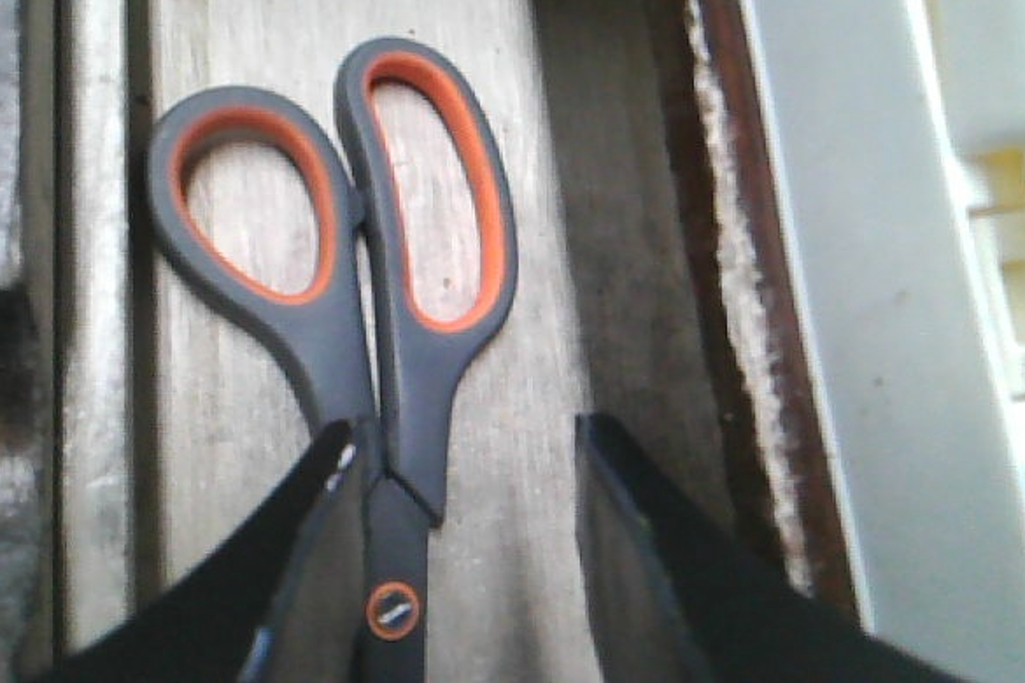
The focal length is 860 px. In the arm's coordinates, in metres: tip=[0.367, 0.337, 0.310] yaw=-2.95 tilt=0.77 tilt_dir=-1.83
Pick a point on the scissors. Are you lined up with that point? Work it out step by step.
Scissors: pixel (405, 405)
Spot straight below the gripper: (360, 499)
Error right in the image ≈ 0.007 m
Error up in the image ≈ 0.018 m
Image right, in the arm's axes = (cos(yaw), sin(yaw)) = (cos(-2.95), sin(-2.95)) = (-0.982, -0.190)
Image up, in the arm's axes = (-sin(yaw), cos(yaw)) = (0.190, -0.982)
Move = error right * image right + error up * image up = 0.007 * (-0.982, -0.190) + 0.018 * (0.190, -0.982) = (-0.003, -0.019) m
New position = tip + move = (0.367, 0.337) + (-0.003, -0.019) = (0.364, 0.318) m
Length of the move = sqrt((-0.003)^2 + (-0.019)^2) = 0.019 m
Lined up (within 0.02 m)? 0.019 < 0.02, so yes
